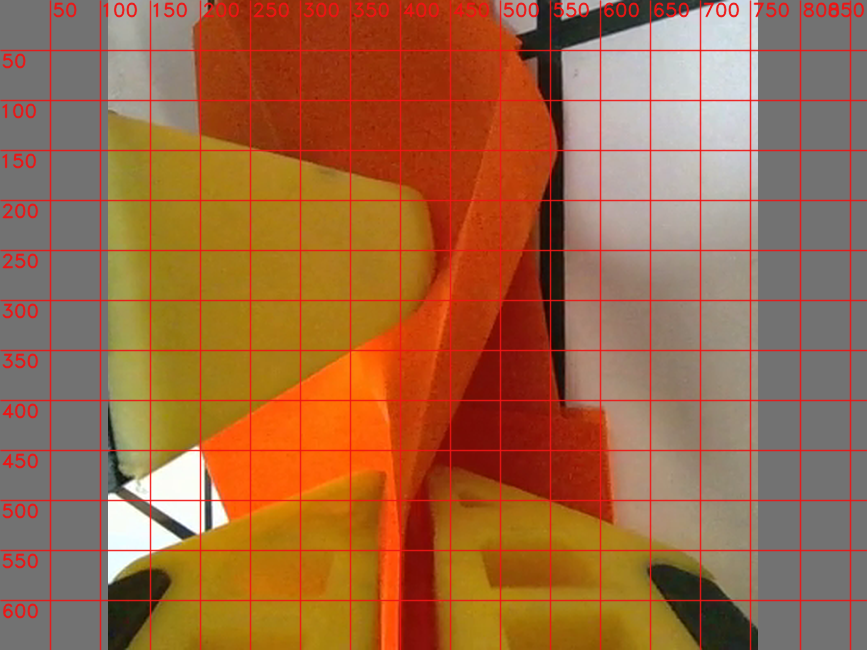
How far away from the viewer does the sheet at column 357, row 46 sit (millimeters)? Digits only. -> 113
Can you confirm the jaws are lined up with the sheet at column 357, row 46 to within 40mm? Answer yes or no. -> no
